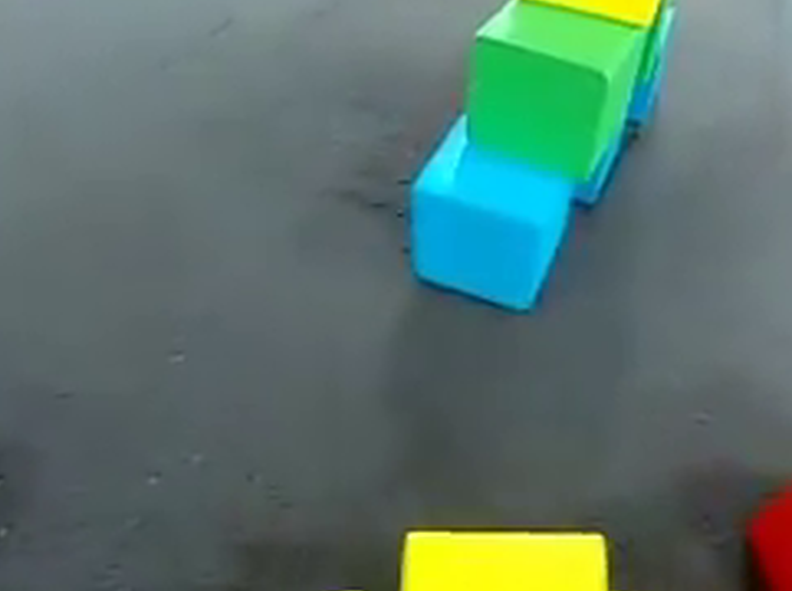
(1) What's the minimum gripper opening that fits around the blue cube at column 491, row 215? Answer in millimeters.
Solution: 35 millimeters.
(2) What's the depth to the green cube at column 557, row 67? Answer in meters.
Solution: 0.129 meters.
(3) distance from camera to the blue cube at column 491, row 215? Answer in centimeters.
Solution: 14.5 centimeters.
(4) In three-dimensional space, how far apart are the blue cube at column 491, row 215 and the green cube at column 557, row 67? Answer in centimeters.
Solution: 3.4 centimeters.
